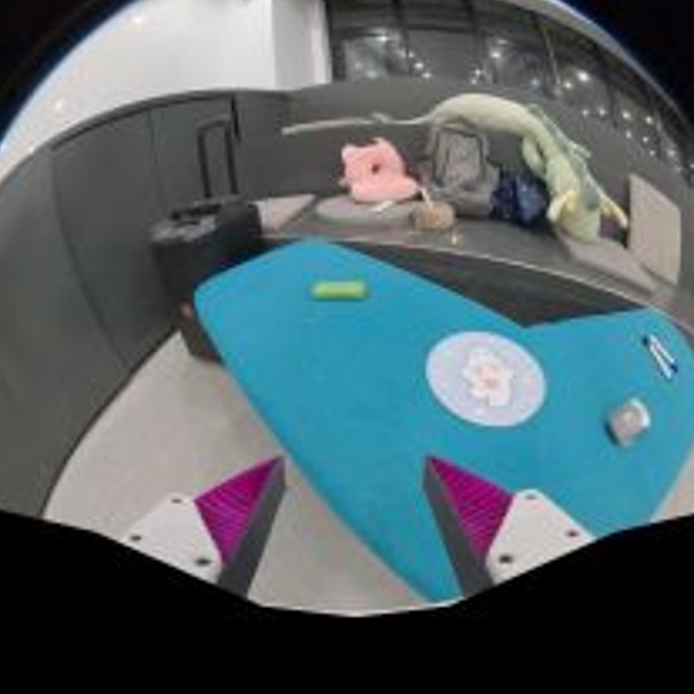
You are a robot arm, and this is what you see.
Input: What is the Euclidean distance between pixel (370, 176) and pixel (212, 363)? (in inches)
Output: About 41.1 in.
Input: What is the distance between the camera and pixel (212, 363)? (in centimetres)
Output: About 111.4 cm.
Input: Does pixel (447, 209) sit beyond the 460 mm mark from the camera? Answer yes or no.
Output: Yes.
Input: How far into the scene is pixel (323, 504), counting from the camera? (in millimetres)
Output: About 704 mm.
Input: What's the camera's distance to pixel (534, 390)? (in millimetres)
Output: About 387 mm.
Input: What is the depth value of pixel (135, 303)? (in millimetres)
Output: About 1011 mm.
